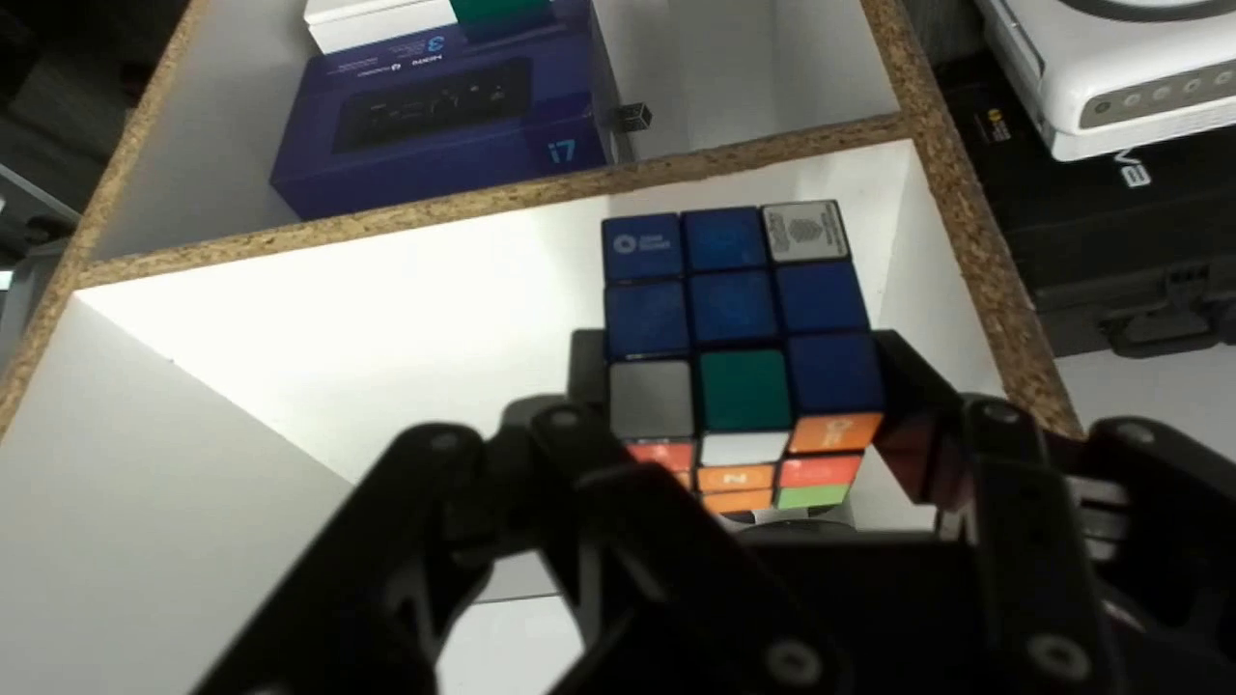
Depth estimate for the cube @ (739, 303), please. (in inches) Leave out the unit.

6.4

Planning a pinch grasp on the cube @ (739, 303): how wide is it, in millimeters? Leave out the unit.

19

